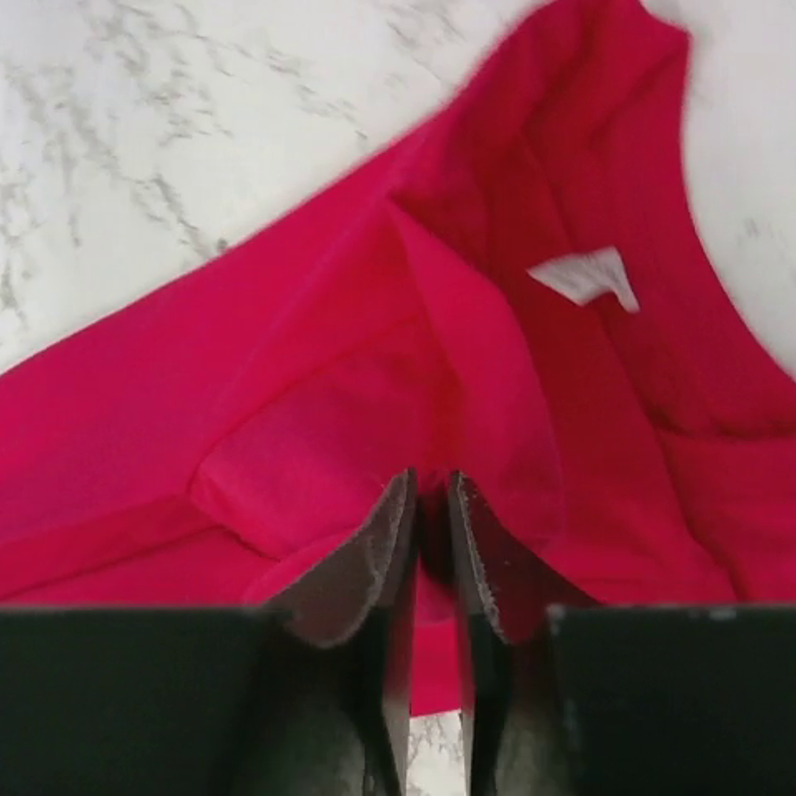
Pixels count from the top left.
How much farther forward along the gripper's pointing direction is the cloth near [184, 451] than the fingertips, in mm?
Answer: 106 mm
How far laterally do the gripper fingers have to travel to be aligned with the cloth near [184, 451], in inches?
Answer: Left by 4.9 in
